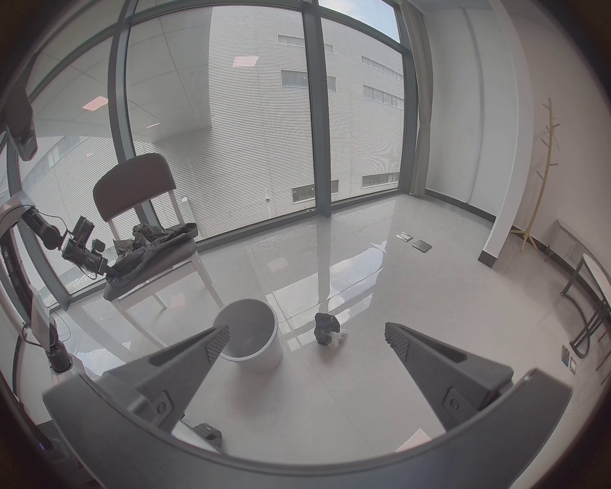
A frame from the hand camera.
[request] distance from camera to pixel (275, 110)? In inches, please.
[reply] 42.7
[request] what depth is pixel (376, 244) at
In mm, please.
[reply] 1169
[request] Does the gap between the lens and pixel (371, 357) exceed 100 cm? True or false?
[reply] False
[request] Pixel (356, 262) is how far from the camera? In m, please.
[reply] 1.029
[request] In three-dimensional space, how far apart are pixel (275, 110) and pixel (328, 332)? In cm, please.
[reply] 152.4
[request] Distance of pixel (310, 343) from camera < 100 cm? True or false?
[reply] True
